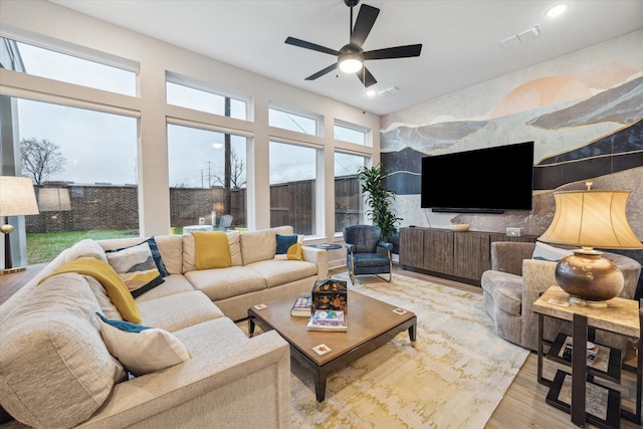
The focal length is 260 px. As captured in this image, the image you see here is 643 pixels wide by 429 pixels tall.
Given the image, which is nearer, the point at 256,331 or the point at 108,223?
the point at 256,331

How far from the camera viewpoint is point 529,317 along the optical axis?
2203 millimetres

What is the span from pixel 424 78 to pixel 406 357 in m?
3.90

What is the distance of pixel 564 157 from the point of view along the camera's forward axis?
3502mm

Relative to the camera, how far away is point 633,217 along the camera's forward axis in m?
3.04

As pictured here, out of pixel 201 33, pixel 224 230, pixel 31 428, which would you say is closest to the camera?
pixel 31 428

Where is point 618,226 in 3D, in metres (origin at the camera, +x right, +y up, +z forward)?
(1.67, -0.07, 1.47)

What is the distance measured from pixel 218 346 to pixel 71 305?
0.73 meters

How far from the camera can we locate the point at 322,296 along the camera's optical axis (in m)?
2.12

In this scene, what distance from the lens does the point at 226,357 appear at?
109cm

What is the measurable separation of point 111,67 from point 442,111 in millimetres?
4900

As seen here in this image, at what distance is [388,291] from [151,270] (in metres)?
2.90

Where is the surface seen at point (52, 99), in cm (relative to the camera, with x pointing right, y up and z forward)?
(-269, 114, 262)

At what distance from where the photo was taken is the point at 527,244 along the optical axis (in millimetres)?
3070

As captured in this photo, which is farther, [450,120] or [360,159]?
[360,159]

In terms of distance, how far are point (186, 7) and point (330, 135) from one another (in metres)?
2.80

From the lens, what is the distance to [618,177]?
3.11 meters

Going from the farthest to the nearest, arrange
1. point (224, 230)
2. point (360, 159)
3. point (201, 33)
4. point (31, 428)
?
point (360, 159)
point (224, 230)
point (201, 33)
point (31, 428)

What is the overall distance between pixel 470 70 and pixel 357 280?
3.60 meters

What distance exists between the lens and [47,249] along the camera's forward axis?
274 cm

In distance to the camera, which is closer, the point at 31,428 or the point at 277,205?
the point at 31,428

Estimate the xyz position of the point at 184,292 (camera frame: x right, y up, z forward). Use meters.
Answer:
(-1.23, -0.70, 2.35)

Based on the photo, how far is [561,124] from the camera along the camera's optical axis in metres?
3.52
